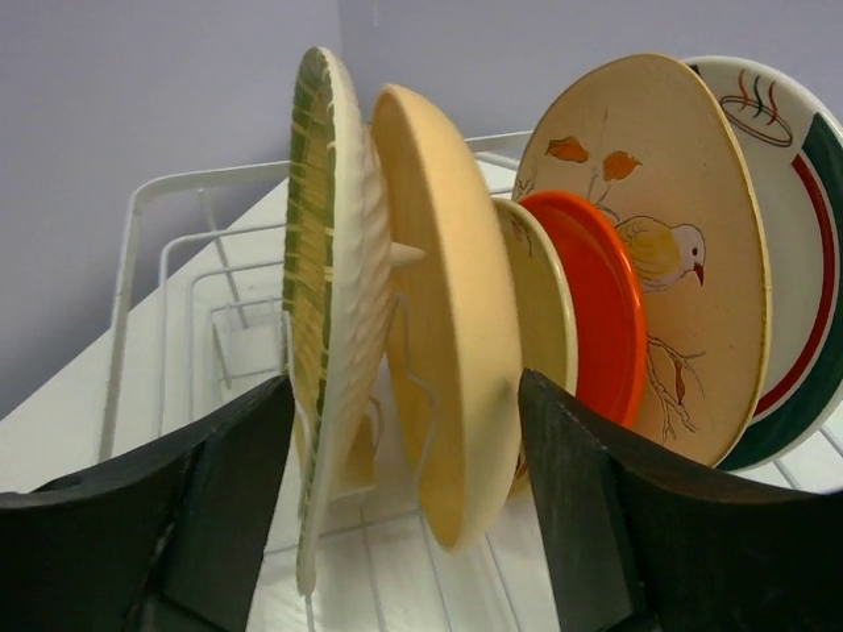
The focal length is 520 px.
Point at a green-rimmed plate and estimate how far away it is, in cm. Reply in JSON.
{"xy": [785, 131], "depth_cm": 20.0}
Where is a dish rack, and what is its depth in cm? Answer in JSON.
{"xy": [385, 578], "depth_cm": 26.3}
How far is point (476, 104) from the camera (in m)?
0.525
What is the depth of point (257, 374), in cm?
34.5
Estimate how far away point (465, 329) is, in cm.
15.1
